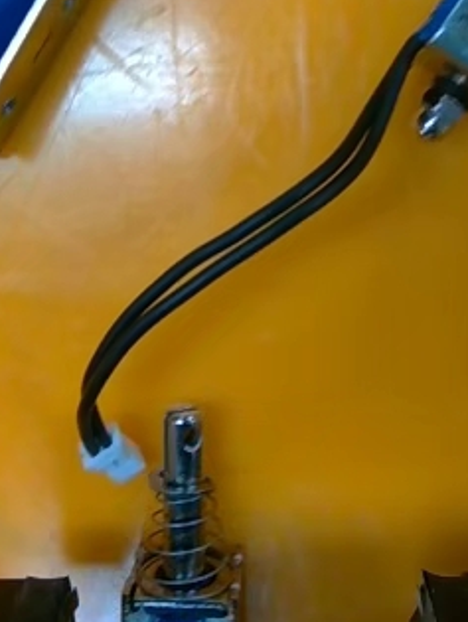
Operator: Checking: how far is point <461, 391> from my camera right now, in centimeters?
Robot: The depth is 11 cm.
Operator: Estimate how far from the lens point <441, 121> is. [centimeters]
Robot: The camera is 9 cm from point <441, 121>.
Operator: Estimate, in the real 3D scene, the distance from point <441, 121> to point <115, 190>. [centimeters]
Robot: Estimated: 4 cm.
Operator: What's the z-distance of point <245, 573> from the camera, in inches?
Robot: Its depth is about 5 in.
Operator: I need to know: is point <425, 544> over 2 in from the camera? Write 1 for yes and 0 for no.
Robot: 1
